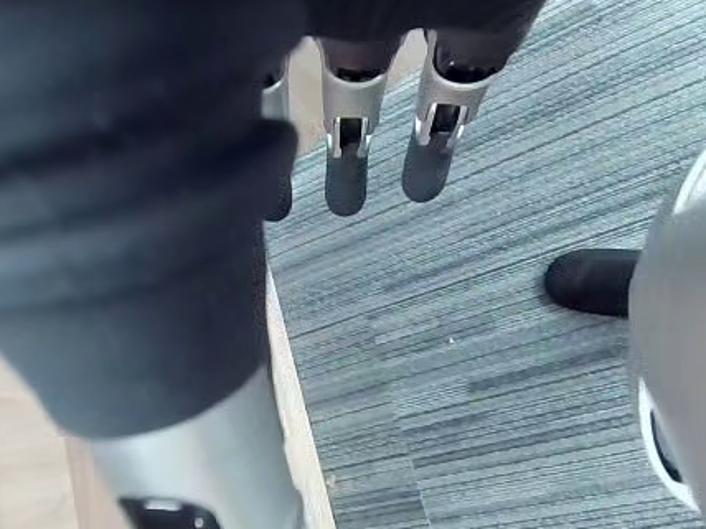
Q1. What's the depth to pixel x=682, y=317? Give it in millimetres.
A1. 151 millimetres.

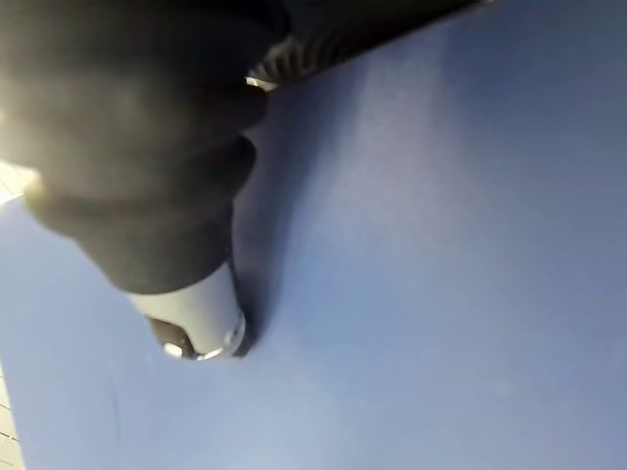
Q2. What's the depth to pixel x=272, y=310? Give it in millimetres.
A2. 119 millimetres.

